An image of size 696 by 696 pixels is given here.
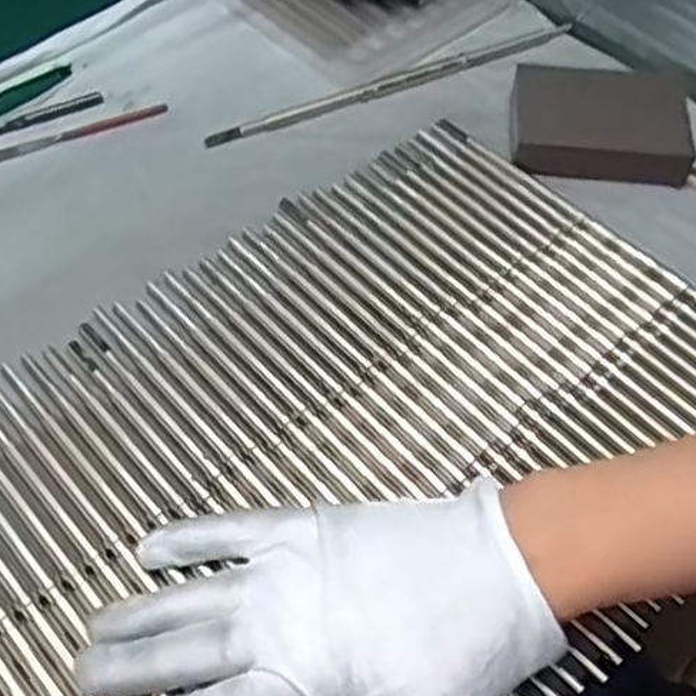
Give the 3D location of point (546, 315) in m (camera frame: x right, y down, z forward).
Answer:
(0.100, -0.017, 0.453)

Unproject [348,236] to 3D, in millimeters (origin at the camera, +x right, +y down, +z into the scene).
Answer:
(0, -60, 477)

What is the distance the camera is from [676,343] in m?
0.45

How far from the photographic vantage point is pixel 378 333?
17.28 inches

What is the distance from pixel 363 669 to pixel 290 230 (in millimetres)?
241

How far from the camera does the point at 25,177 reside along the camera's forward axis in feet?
1.56

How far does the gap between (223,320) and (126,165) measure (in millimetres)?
122

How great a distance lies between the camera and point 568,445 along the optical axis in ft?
1.35

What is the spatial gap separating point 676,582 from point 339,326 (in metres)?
0.19

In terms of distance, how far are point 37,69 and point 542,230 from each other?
31.0 cm

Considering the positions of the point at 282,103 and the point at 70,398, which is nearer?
the point at 70,398

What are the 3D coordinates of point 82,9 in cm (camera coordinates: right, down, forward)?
(-16.9, -21.6, 56.0)

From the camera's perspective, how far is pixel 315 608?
1.062 ft

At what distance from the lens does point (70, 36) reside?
54.4 centimetres

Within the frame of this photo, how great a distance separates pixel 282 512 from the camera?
35.9cm

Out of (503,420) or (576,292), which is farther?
(576,292)

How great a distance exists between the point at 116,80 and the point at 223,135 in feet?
0.26

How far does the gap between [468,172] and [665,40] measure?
0.19 meters

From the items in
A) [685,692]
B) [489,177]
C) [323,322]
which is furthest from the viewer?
[685,692]

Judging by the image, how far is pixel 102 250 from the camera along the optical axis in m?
0.46

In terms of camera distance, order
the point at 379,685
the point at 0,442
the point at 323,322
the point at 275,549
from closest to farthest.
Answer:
the point at 379,685
the point at 275,549
the point at 0,442
the point at 323,322

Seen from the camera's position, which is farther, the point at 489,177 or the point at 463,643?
the point at 489,177

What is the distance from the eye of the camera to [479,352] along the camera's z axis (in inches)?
17.20
